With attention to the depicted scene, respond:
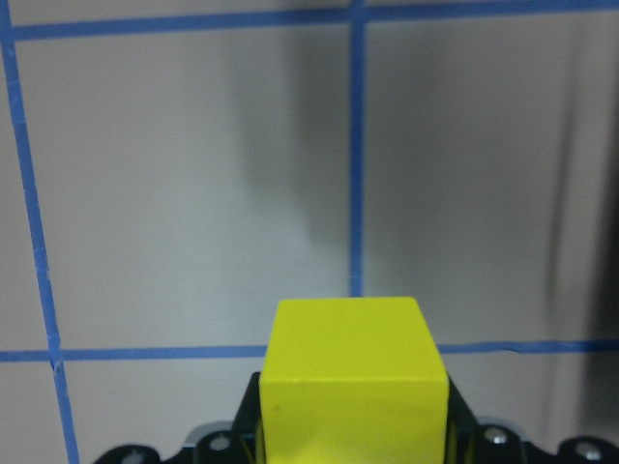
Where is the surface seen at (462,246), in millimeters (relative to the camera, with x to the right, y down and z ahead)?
(105, 11, 328)

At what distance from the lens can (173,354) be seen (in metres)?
0.35

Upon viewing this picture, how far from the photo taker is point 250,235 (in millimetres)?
327

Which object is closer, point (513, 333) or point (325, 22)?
point (325, 22)

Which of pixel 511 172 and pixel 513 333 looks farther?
pixel 513 333

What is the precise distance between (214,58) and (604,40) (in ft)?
0.83

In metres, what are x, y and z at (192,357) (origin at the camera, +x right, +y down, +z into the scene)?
(-0.097, 0.099, 0.354)

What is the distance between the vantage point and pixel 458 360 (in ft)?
1.16

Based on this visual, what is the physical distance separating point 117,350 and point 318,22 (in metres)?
0.28

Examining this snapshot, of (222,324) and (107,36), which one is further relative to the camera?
(222,324)

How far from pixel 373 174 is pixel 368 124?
3.4 centimetres

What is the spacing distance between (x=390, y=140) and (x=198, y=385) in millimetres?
241

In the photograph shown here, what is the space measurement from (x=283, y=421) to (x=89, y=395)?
0.30 metres

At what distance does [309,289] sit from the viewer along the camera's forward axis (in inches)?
13.30

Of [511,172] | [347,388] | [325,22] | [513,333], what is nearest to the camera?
[347,388]

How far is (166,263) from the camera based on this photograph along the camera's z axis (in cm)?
33.3

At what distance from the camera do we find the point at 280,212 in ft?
1.06

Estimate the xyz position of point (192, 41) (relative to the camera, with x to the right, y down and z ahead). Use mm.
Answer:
(-80, -123, 292)

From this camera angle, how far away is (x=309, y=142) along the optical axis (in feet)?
1.01

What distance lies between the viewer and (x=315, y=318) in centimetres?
16.7

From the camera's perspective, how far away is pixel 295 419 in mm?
137

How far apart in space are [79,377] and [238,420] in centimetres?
29.7

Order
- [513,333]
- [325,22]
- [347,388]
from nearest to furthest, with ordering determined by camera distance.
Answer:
[347,388] → [325,22] → [513,333]
